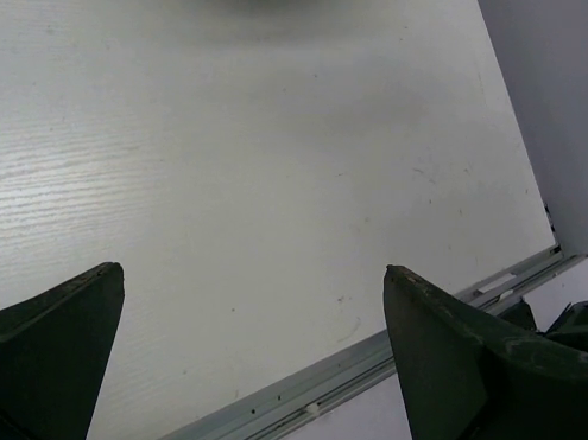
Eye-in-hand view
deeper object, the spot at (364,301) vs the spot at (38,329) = spot at (364,301)
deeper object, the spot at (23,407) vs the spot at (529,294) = spot at (529,294)
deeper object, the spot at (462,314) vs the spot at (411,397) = spot at (411,397)
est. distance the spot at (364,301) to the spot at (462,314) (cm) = 35
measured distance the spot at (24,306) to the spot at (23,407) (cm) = 2
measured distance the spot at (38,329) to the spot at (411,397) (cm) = 9
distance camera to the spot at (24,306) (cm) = 10
